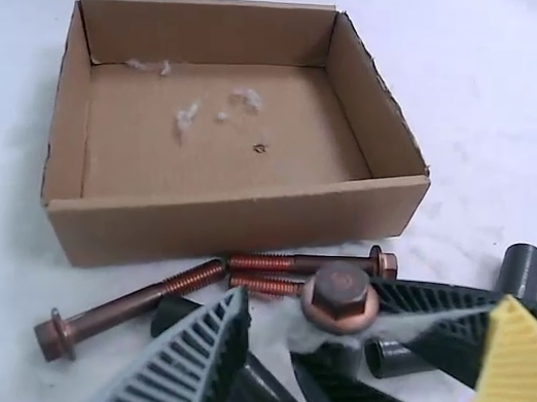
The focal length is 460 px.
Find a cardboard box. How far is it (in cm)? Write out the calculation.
Position in the image: (236, 223)
Edge pixels: (49, 131), (410, 131)
Apparent size = 410 − 49 = 361 px
Actual size ≈ 15.8 cm
Distance = focal length × actual size / apparent size = 460 × 15.8 / 361 = 20.1 cm
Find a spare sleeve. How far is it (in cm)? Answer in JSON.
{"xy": [524, 269], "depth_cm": 20.8}
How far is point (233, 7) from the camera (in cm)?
26.6
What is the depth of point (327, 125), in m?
0.267
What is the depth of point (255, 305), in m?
0.200
